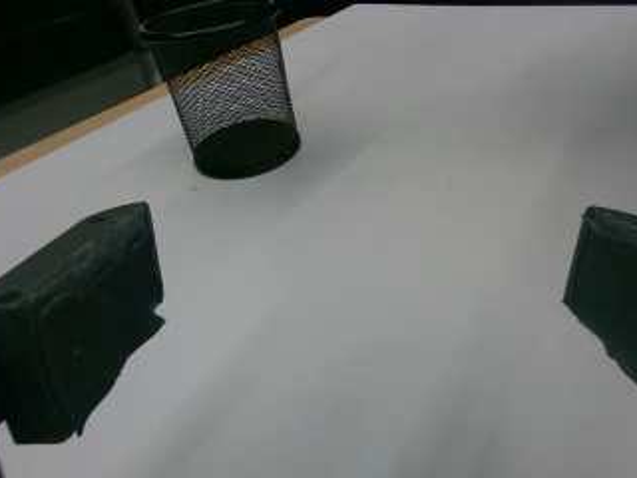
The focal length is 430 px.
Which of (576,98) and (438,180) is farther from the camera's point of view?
(576,98)

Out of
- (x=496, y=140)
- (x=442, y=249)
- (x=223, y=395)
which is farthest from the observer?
(x=496, y=140)

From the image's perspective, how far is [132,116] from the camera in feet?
1.460

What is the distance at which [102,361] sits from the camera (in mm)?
74

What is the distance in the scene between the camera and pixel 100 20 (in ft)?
5.329

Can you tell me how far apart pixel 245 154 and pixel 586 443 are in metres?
0.251

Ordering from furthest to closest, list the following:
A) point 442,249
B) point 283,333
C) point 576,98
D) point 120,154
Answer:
1. point 120,154
2. point 576,98
3. point 442,249
4. point 283,333

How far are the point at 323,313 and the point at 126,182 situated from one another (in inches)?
8.39

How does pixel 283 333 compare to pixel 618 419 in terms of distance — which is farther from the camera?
pixel 283 333

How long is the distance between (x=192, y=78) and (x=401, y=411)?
0.740ft

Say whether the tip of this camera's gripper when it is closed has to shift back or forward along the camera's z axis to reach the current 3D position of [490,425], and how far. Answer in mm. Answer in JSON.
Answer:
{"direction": "forward", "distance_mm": 38}

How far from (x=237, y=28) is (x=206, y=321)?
16.6 centimetres

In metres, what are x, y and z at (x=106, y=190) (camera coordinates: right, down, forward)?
(-0.158, -0.037, 0.328)

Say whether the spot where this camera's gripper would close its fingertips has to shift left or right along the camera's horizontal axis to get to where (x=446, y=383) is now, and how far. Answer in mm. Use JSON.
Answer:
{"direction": "right", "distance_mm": 36}

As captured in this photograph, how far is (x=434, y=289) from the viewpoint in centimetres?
20.2

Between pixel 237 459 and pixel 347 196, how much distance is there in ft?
0.547

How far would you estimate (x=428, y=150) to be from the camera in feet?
0.997

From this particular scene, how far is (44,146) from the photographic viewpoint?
0.438 meters

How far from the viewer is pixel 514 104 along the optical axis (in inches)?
13.49

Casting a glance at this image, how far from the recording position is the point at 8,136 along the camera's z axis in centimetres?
150.0

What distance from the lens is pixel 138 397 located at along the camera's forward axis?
18.2 cm

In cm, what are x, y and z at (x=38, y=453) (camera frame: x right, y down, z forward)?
(-10.8, 8.3, 16.9)

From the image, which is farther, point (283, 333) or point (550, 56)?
point (550, 56)

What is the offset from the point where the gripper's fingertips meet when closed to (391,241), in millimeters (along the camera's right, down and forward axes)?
(26, 0, 123)

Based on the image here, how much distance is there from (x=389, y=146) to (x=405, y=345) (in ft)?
0.585

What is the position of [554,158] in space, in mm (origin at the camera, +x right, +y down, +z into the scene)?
(153, -52, 273)

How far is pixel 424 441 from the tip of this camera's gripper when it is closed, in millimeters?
81
